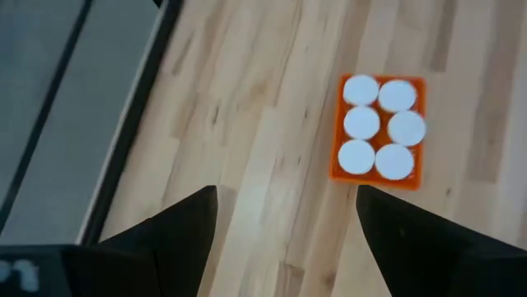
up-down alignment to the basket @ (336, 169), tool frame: Down: 3.5in
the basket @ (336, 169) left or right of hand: Right
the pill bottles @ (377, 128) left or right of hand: Right
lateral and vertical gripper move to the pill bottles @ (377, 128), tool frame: Right: 5.2in, down: 1.3in
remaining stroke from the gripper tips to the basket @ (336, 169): 9.2in
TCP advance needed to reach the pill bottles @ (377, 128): 9.3in
